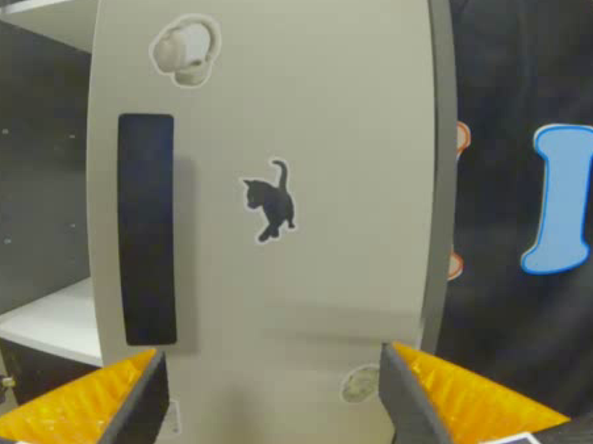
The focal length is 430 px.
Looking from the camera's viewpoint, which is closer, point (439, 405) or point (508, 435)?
point (508, 435)

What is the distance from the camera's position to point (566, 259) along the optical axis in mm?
718

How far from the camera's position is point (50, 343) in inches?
15.83

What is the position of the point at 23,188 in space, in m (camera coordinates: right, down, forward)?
(-0.351, -0.041, 0.460)

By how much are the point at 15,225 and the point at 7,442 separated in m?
0.479

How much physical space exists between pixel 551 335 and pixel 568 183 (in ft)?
1.198

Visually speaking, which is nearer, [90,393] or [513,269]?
[90,393]

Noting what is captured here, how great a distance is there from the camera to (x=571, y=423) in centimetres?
7.6

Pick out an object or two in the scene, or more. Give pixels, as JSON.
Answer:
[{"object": "black handle", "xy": [146, 223]}]

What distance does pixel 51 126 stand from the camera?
1.662ft

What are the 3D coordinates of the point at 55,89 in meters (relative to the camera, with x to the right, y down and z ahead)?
(-0.342, -0.207, 0.501)

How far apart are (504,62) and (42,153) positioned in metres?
0.776

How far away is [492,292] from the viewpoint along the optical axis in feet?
2.471

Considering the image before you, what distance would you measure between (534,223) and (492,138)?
0.203m

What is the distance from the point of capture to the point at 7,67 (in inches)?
15.30

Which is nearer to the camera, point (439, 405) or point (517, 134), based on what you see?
point (439, 405)

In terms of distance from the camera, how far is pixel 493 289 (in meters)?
0.752

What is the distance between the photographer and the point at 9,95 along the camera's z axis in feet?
1.327
